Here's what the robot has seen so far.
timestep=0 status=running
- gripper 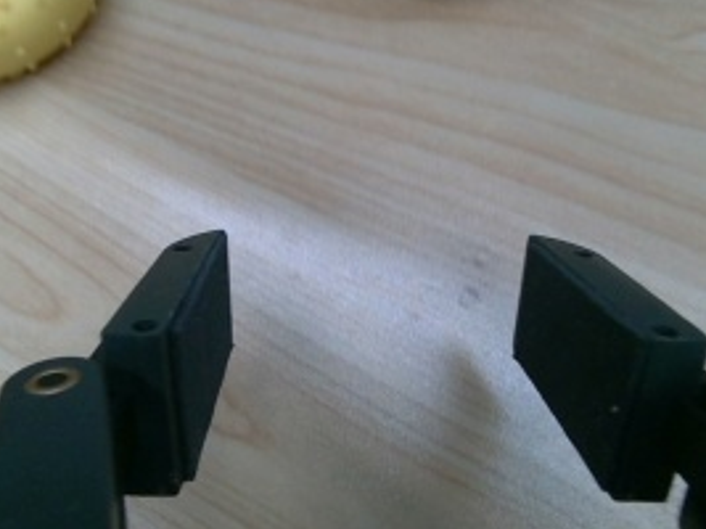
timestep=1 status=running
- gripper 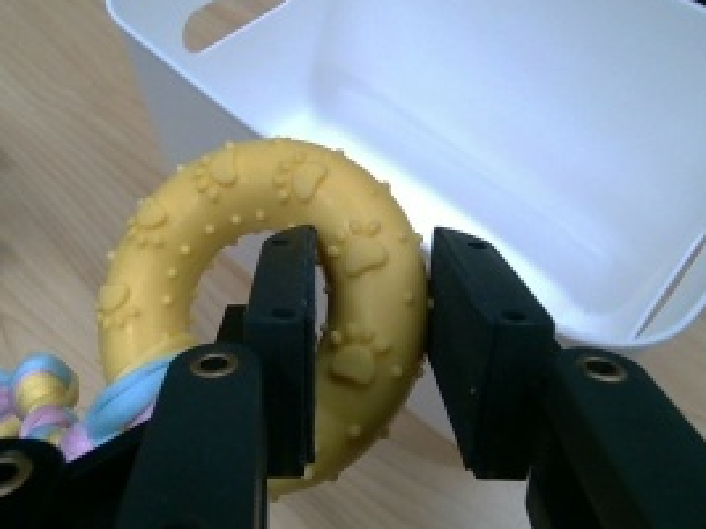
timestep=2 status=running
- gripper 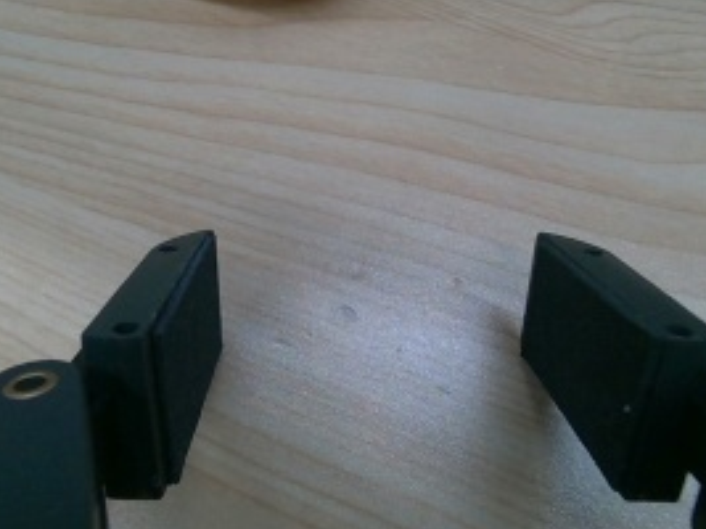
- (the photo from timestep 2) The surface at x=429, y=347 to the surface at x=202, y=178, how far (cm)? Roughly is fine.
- 6 cm
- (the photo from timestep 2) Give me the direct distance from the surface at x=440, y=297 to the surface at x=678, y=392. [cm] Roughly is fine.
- 5 cm
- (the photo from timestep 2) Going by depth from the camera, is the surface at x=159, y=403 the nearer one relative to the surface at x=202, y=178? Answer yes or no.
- yes
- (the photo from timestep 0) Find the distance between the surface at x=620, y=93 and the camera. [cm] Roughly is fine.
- 15 cm
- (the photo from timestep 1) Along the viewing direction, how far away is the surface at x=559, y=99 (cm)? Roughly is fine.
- 31 cm
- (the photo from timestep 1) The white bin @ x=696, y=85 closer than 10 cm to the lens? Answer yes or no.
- no
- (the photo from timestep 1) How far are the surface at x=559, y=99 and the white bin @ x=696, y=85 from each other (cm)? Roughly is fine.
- 7 cm
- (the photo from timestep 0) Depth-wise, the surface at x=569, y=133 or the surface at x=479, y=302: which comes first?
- the surface at x=479, y=302
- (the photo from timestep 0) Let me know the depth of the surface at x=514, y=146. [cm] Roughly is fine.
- 14 cm
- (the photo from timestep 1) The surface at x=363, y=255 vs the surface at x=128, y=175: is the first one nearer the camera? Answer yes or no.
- yes
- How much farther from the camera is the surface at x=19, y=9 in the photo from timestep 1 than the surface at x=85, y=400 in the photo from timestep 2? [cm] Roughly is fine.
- 40 cm
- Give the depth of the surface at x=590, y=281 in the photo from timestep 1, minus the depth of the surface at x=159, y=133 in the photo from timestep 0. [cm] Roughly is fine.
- 20 cm
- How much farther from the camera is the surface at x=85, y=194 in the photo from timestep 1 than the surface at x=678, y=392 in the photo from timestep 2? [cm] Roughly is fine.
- 29 cm
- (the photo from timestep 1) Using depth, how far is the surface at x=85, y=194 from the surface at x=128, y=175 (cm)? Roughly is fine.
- 3 cm
